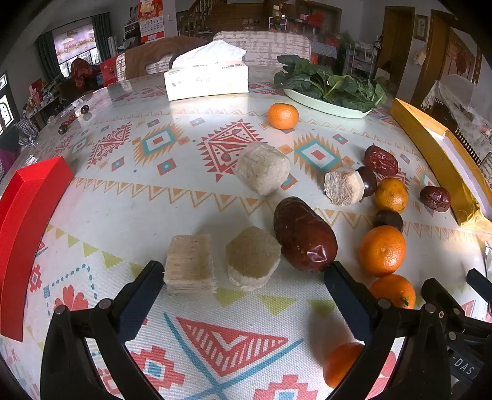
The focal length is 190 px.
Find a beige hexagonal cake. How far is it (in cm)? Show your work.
Pixel: (252, 258)
Opposite edges: (229, 242), (272, 273)
Apparent size = √((272 - 229)² + (273 - 242)²) = 53 px
Actual size ≈ 2.5 cm
Depth = focal length · actual size / apparent size = 190 · 2.5 / 53 = 9.0 cm
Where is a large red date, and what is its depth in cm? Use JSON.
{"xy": [304, 235], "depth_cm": 9.8}
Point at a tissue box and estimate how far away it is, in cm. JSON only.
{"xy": [206, 78], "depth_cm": 24.4}
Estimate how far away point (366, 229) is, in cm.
12.8
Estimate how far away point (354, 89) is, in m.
0.199
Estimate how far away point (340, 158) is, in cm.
17.8
